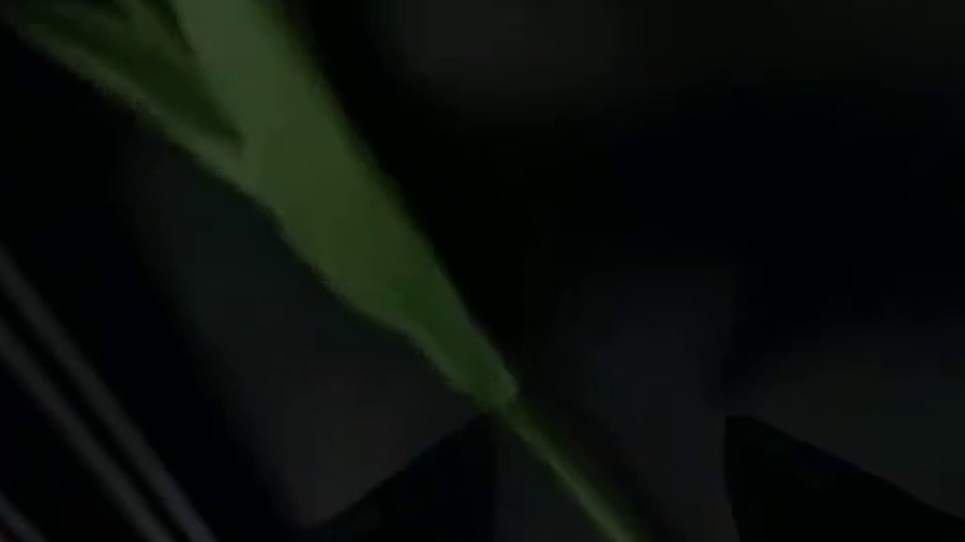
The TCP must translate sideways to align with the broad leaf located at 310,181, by 48mm to the left.
